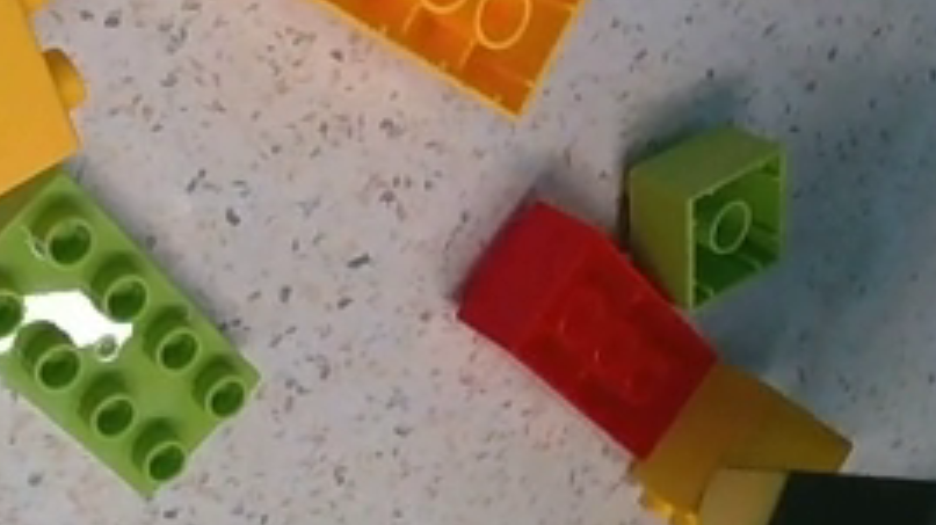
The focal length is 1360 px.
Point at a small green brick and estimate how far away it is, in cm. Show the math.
Pixel: (57, 300)
Edges: (27, 395), (155, 267)
Size in the image = √((155 - 27)² + (395 - 267)²) = 181 px
True size ≈ 3.0 cm
Distance from the camera = focal length · true size / size in the image = 1360 · 3.0 / 181 = 22.5 cm
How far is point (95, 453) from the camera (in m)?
0.244
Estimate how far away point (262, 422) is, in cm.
27.7
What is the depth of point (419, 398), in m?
0.302
